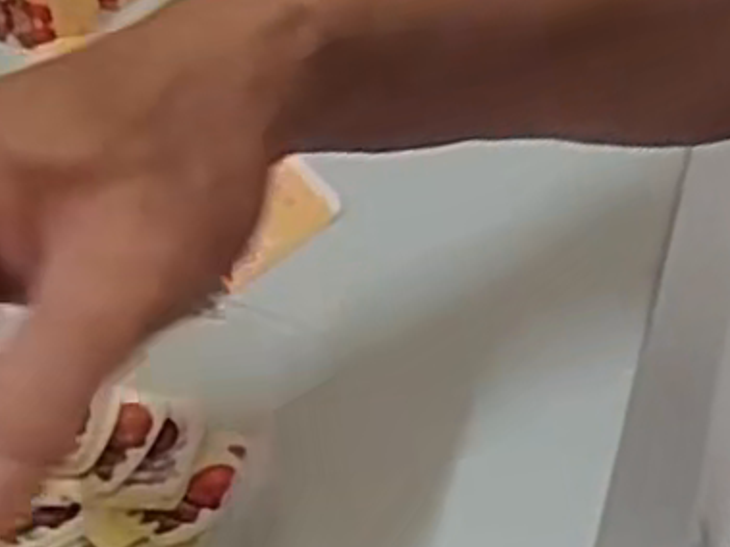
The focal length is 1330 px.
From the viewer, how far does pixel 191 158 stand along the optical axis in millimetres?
262

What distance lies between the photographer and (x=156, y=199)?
0.25 meters

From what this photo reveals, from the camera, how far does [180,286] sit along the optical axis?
0.825 feet

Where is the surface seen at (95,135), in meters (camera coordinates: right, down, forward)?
(-0.053, -0.027, 0.254)

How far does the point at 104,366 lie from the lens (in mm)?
242

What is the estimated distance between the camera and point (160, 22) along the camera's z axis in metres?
0.29

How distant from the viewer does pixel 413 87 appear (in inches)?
13.03

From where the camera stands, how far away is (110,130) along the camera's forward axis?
0.25 metres

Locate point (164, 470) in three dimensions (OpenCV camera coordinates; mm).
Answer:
(-62, 61, 402)

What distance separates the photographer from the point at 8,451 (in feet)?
0.78

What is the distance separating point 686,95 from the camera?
38.4 cm

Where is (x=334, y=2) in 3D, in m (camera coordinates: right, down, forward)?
(-0.008, -0.061, 0.301)
